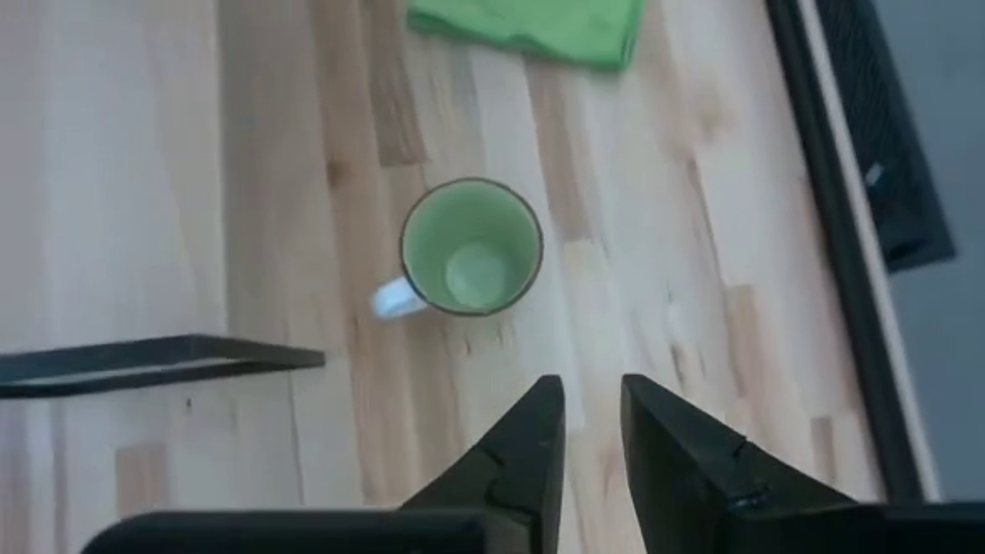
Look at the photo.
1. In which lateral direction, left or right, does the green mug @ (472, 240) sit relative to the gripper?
Left!
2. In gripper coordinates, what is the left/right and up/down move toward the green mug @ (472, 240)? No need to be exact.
It's 6 cm left and 5 cm down in the gripper's frame.
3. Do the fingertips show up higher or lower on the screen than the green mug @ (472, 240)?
In the image, the fingertips appear lower than the green mug @ (472, 240).
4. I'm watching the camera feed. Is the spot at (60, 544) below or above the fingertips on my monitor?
In the frame, the spot at (60, 544) is below the fingertips.
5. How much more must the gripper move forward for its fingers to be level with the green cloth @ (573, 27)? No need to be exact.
About 42 cm, forward only.
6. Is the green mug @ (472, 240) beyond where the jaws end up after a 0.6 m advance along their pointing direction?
No.
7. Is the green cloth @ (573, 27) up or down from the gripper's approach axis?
Shift up.
